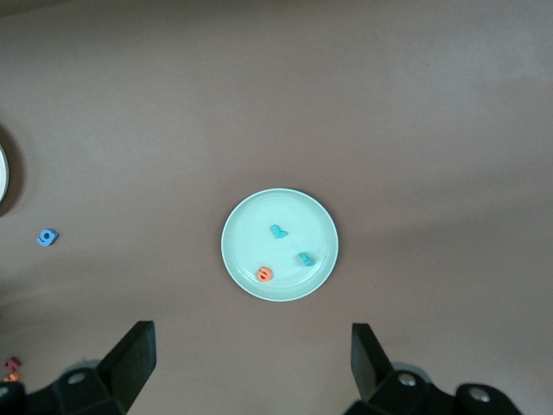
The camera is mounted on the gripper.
Q1. From this vantage point, how far off is the spot at pixel 537,196?
A1. The distance between the lens and the spot at pixel 537,196 is 22.2 inches.

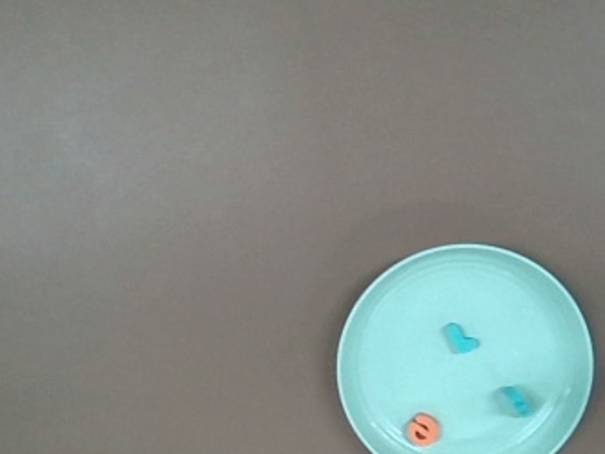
Q2. From this vantage point, how far off is the spot at pixel 594,66?
A2. The distance between the lens and the spot at pixel 594,66 is 20.9 inches.

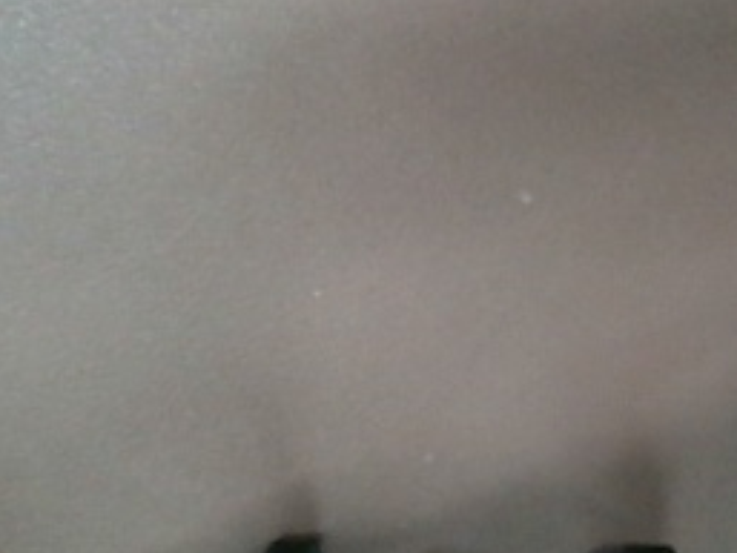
Q3. From this vantage point, how far off is the spot at pixel 523,305?
A3. The distance between the lens and the spot at pixel 523,305 is 5.8 inches.

